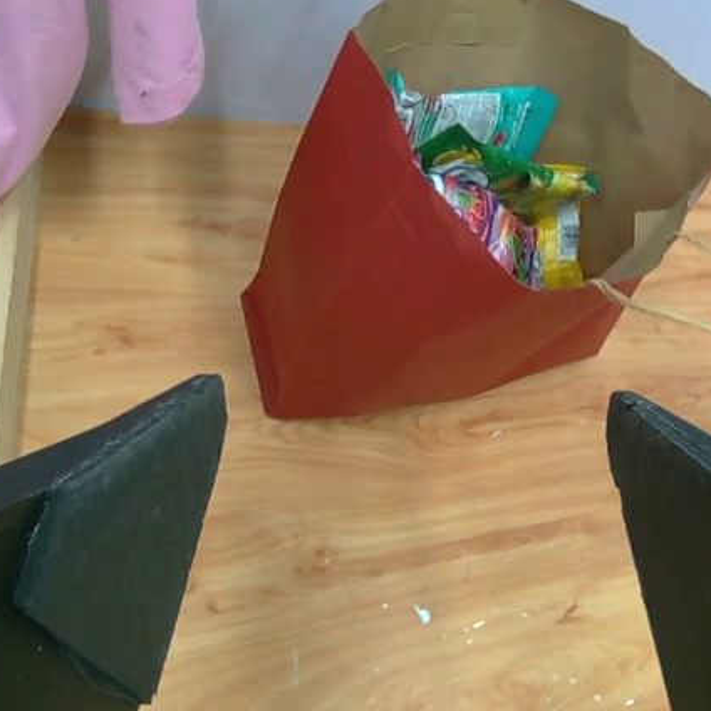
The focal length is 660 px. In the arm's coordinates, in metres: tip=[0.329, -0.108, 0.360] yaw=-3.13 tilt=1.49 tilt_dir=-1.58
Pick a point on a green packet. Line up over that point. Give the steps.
Green packet: pixel (530, 190)
Where the gripper would land: (254, 637)
Error right in the picture: about 0.145 m
Error up in the picture: about 0.301 m
Picture right, in the arm's axes = (cos(yaw), sin(yaw)) = (cos(-3.13), sin(-3.13)) = (-1.000, -0.012)
Picture up, in the arm's axes = (-sin(yaw), cos(yaw)) = (0.012, -1.000)
Move = error right * picture right + error up * picture up = 0.145 * (-1.000, -0.012) + 0.301 * (0.012, -1.000) = (-0.141, -0.303) m
New position = tip + move = (0.329, -0.108) + (-0.141, -0.303) = (0.188, -0.411) m
Length of the move = sqrt((-0.141)^2 + (-0.303)^2) = 0.334 m
Lined up before the move (within 0.02 m)? 0.334 >= 0.02, so no
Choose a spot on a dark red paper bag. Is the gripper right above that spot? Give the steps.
Dark red paper bag: pixel (381, 309)
Where the gripper would land: (254, 637)
Error right in the picture: about 0.031 m
Error up in the picture: about 0.149 m
Picture right, in the arm's axes = (cos(yaw), sin(yaw)) = (cos(-3.13), sin(-3.13)) = (-1.000, -0.012)
Picture up, in the arm's axes = (-sin(yaw), cos(yaw)) = (0.012, -1.000)
Move = error right * picture right + error up * picture up = 0.031 * (-1.000, -0.012) + 0.149 * (0.012, -1.000) = (-0.029, -0.149) m
New position = tip + move = (0.329, -0.108) + (-0.029, -0.149) = (0.300, -0.257) m
Length of the move = sqrt((-0.029)^2 + (-0.149)^2) = 0.152 m
Lined up (within 0.02 m)? 0.152 >= 0.02, so no
